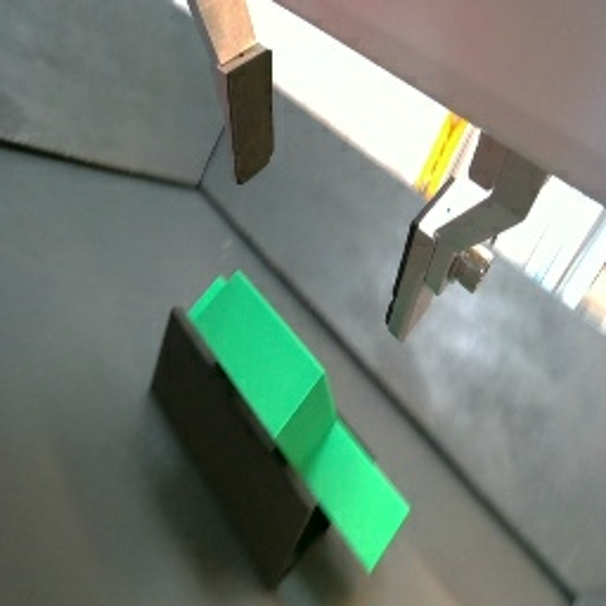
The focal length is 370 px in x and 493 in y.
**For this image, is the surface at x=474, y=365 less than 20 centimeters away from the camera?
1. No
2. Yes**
1

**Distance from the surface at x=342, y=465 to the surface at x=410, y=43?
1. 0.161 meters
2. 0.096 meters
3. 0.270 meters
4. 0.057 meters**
1

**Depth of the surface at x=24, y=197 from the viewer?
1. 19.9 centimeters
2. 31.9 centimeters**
2

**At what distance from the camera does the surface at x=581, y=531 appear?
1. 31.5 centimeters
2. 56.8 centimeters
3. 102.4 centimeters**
1

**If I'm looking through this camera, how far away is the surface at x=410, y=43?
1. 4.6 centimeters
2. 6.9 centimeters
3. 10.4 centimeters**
2

